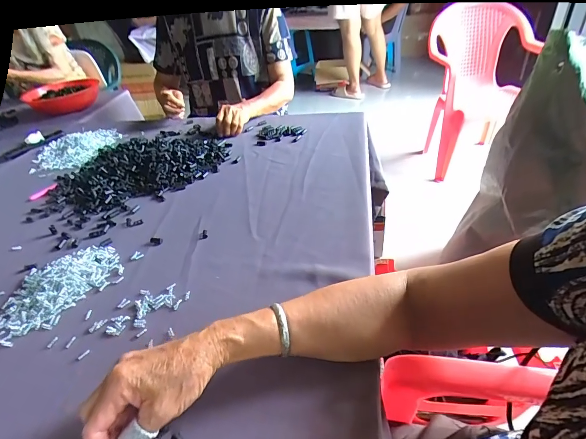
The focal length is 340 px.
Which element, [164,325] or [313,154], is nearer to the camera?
[164,325]

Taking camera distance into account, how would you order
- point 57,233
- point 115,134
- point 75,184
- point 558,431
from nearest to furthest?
point 558,431, point 57,233, point 75,184, point 115,134

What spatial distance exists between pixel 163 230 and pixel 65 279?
0.502 feet

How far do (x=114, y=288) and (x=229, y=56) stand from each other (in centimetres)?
74.7

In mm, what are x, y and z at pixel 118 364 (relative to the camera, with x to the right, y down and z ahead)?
(-152, 127, 298)

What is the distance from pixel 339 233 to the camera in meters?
0.53

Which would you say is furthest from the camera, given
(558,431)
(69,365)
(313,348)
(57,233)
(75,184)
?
(75,184)

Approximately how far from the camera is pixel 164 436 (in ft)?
1.05

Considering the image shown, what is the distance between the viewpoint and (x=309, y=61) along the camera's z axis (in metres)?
2.63

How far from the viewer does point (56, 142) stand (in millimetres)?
926

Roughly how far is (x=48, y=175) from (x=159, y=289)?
21.19 inches

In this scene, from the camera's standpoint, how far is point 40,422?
1.148ft

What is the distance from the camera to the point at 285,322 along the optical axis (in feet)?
1.11

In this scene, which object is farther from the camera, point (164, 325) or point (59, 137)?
point (59, 137)

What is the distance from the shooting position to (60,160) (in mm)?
837

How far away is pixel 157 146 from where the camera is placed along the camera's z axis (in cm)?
77.4

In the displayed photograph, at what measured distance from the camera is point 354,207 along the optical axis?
1.941 ft

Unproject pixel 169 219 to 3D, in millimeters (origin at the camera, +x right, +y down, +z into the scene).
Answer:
(-217, 0, 603)

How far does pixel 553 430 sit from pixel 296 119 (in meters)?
0.81

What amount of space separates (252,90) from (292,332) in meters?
0.86

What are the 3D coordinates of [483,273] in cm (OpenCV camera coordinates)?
(16.6, 4.7, 29.9)

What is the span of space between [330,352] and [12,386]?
1.174 ft

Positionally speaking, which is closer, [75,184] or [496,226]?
[75,184]
